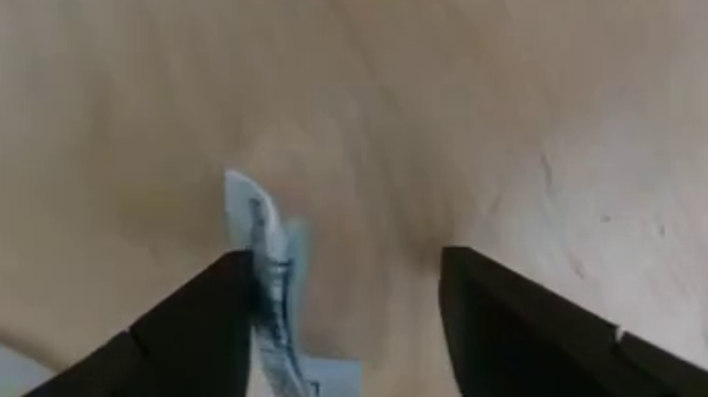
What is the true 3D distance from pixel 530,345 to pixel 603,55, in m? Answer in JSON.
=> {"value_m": 0.042}
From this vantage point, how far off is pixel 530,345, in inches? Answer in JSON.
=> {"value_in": 3.1}
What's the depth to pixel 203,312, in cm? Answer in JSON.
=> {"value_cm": 7.7}
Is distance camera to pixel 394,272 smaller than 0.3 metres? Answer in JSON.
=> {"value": true}
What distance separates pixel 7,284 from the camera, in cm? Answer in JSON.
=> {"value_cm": 11.6}
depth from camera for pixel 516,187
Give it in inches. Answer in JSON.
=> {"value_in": 4.1}
